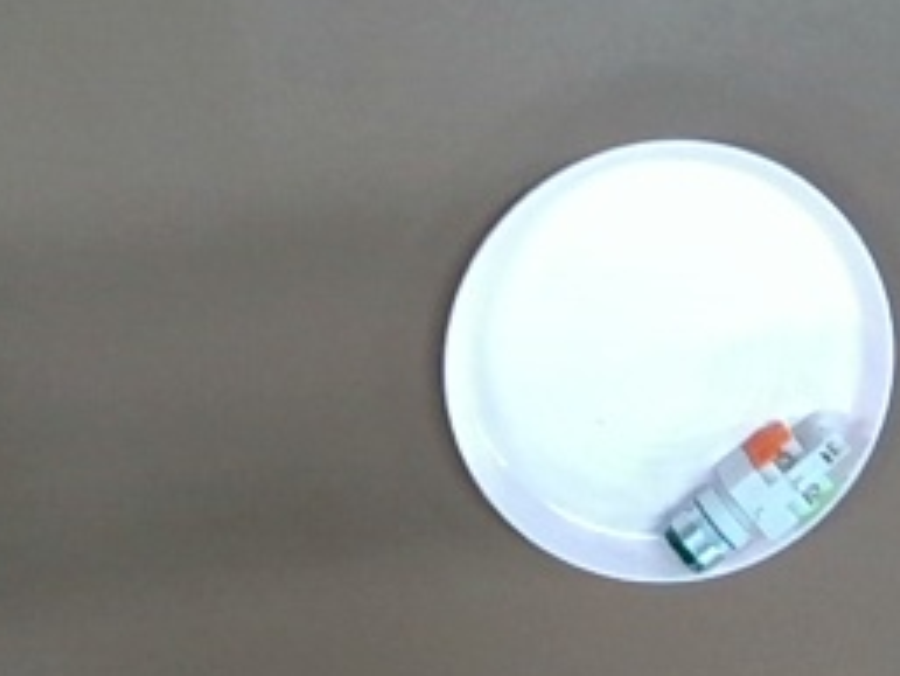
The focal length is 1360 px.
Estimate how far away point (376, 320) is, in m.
0.567
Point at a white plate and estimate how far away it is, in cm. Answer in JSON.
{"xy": [670, 299], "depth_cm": 56.3}
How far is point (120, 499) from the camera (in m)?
0.590
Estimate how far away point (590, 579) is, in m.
0.605
